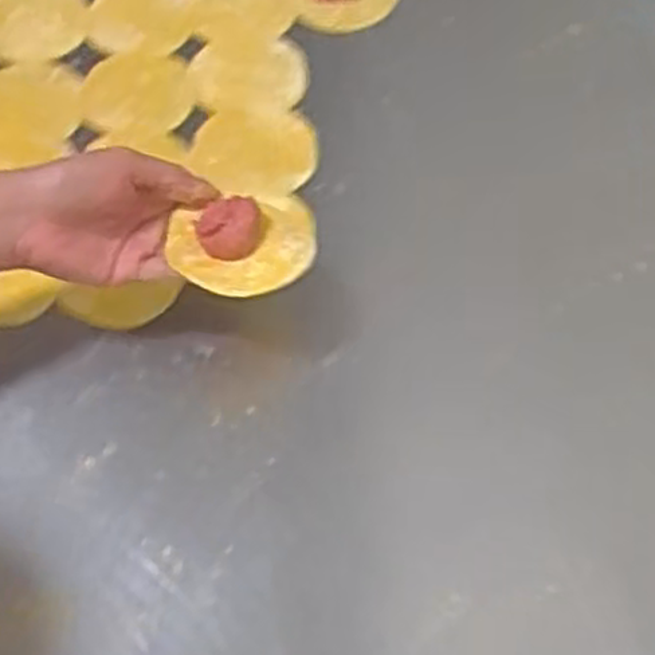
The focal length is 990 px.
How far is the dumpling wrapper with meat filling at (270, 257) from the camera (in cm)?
54.1
